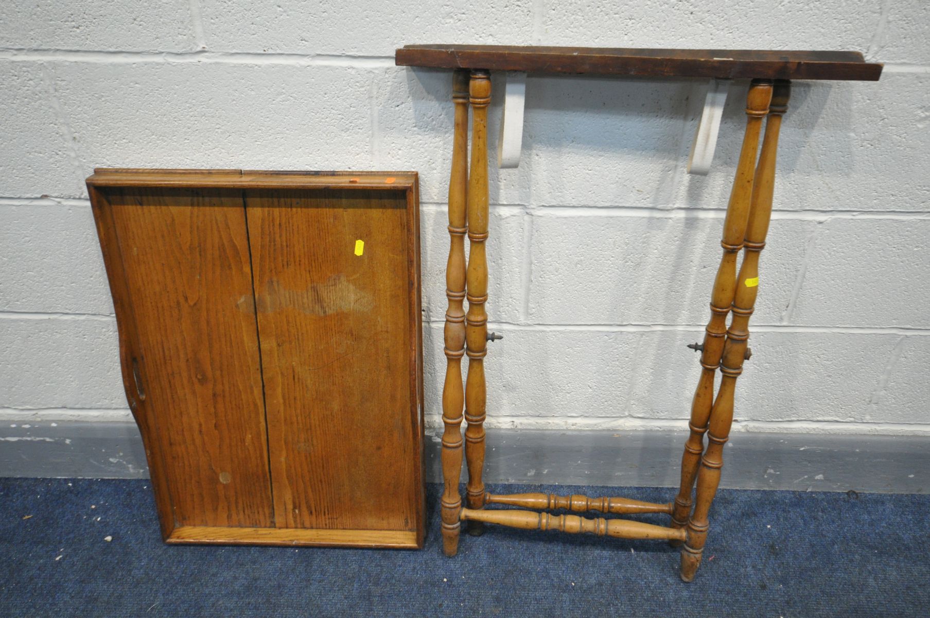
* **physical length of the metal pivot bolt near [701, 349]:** 10 cm
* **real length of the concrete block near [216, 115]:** 43 cm
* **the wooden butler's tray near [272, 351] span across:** 46 cm
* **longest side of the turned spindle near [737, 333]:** 71 cm
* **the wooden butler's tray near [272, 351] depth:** 127 cm
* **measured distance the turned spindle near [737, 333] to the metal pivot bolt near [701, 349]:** 6 cm
